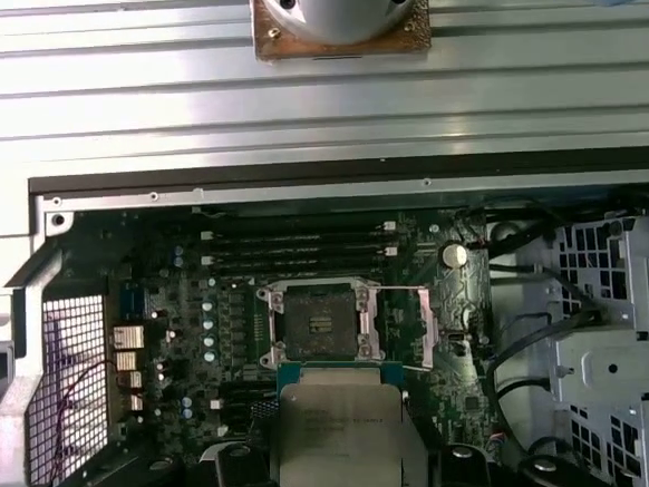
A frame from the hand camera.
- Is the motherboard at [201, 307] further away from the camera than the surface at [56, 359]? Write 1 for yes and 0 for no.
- 1
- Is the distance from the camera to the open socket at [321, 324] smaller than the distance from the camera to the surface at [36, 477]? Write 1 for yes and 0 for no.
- 0
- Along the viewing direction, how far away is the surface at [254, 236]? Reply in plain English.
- The surface at [254, 236] sits 36.8 cm from the camera.
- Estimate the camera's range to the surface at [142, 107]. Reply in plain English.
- The surface at [142, 107] sits 39.7 cm from the camera.
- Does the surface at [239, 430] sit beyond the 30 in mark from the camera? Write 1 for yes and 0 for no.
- 0
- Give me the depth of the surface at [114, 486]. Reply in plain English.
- The surface at [114, 486] sits 9.3 cm from the camera.
